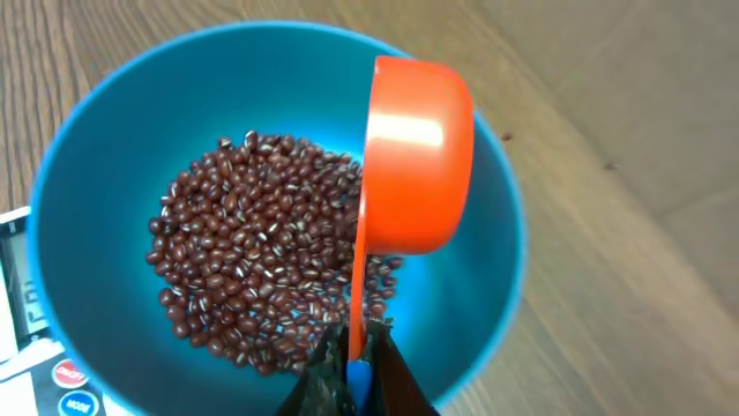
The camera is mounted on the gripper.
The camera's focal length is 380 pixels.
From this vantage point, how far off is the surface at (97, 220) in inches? The estimated depth of the surface at (97, 220) from the camera is 5.4 inches.
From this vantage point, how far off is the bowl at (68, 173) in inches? The estimated depth of the bowl at (68, 173) from the camera is 4.9 inches.
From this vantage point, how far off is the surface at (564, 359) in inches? The estimated depth of the surface at (564, 359) from the camera is 9.2 inches.
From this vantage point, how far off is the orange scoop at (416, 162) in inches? The estimated depth of the orange scoop at (416, 162) from the camera is 3.7 inches.
